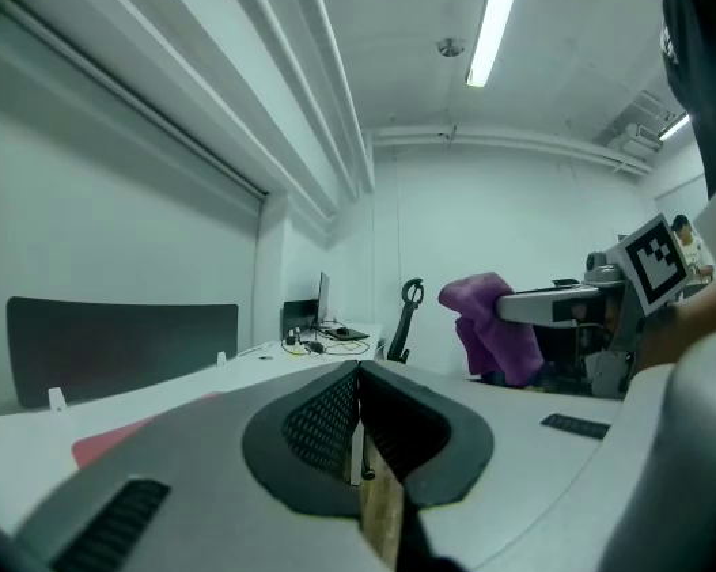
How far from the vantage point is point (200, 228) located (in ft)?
2.832

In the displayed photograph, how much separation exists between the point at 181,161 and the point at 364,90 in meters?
1.970

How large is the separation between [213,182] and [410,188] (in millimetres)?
2163

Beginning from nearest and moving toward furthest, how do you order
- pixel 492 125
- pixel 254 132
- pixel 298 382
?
pixel 298 382
pixel 254 132
pixel 492 125

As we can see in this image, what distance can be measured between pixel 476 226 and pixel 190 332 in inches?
105.34

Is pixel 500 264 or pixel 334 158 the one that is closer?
pixel 334 158

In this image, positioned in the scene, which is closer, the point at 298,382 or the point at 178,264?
the point at 298,382

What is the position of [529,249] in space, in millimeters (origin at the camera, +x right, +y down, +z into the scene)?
(2082, -393, 2047)

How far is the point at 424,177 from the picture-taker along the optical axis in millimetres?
2313

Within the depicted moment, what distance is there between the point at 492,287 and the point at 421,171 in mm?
2664

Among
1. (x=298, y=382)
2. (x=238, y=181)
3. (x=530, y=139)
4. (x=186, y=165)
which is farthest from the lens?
(x=530, y=139)

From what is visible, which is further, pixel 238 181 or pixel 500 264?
pixel 500 264

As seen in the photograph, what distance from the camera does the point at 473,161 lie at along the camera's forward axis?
7.222 ft

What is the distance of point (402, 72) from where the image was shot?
1.368m

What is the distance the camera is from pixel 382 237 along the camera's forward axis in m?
2.363

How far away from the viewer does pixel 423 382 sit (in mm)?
88

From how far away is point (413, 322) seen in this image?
225.1 cm

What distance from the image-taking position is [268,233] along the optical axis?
4.403 ft

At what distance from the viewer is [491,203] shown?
2.146 meters

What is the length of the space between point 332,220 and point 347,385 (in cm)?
251.6

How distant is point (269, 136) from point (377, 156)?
1859mm

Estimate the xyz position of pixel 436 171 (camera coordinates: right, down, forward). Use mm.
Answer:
(1021, -1443, 2284)

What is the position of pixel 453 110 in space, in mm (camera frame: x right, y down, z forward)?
(1168, -2075, 1813)
